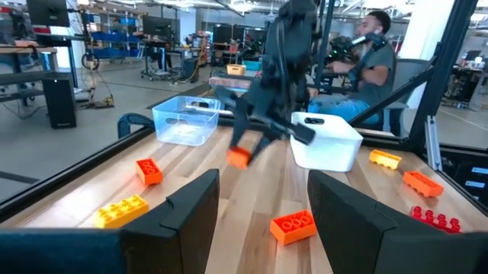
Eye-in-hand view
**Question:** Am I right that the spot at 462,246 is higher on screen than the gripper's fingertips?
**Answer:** No

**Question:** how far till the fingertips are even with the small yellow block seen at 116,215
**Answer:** 0.179 m

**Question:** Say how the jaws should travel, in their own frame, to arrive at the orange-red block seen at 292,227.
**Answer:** Right: 0.054 m / down: 0.179 m / forward: 0.185 m

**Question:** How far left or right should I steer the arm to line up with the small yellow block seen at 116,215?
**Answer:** Left: 0.186 m

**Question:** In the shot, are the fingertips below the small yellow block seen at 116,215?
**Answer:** No

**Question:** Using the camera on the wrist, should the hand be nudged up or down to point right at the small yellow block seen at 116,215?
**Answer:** Down

